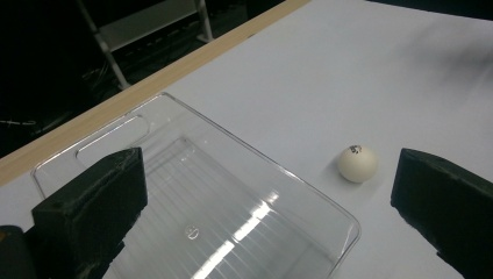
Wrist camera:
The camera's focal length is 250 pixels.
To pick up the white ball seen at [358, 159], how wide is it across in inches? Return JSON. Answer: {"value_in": 1.5}
